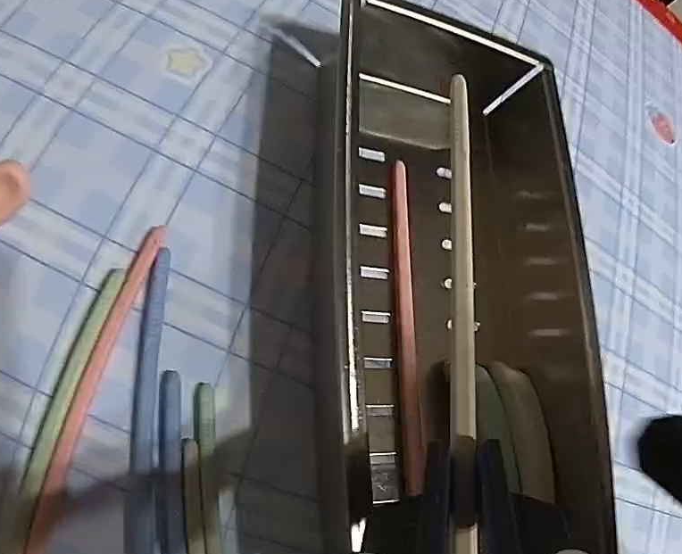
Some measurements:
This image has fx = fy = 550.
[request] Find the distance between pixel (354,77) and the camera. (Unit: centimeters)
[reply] 16.6 centimetres
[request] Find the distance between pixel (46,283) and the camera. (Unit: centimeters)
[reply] 15.1 centimetres
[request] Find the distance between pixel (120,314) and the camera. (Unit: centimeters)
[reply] 15.4 centimetres
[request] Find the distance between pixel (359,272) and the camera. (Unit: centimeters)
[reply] 14.6 centimetres
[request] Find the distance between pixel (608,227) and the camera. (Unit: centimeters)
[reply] 25.6 centimetres
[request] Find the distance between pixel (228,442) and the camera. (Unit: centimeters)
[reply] 15.9 centimetres
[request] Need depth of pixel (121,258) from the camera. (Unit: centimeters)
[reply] 16.3 centimetres
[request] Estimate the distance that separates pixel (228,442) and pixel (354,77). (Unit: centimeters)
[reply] 11.8 centimetres
